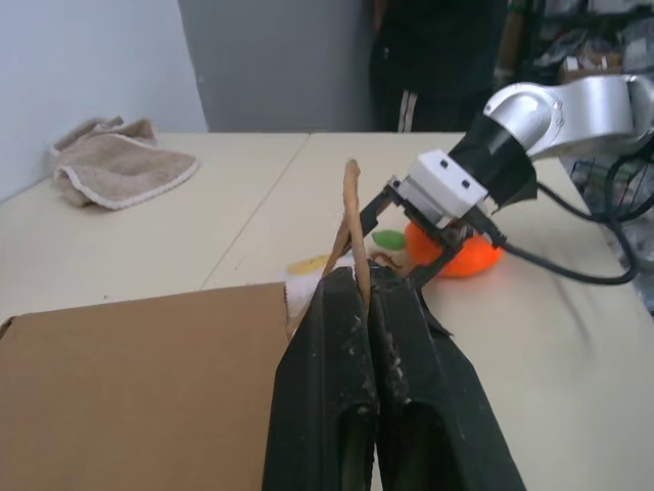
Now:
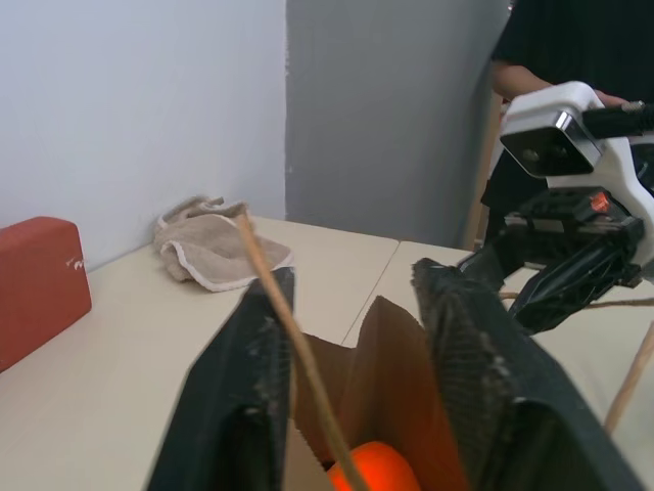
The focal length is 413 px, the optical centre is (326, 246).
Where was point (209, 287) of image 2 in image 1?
[110, 206]
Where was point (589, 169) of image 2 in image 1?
moved
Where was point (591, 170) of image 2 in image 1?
moved
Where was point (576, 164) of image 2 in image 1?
moved
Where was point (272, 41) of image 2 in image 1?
out of view
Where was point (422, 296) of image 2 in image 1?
on the gripper
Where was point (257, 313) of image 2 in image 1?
on the gripper
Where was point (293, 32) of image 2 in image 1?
out of view
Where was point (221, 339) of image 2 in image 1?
on the gripper
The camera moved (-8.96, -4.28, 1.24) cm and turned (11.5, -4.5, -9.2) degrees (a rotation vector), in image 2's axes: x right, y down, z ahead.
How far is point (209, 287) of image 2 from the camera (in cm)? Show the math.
Match in image 1: (110, 206)
Lens distortion: small
Without the rotation = (110, 206) rotated by (-11.5, 4.5, 9.2) degrees = (153, 259)
Disparity in x = 153 - 209 = -56 px
Pixels from centre = 153 - 326 = -173 px
Depth = (focal length * move right - pixels from centre * move ahead) / disparity = (413 * (-8.96) - (-173) * 1.24) / (-56) = (-3700.48 - (-214.52)) / (-56) = -3485.96 / (-56) = 62.2 cm
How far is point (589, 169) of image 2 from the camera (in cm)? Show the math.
Match in image 1: it moved, so can't triangulate
Depth by eye ~ 21.4 cm
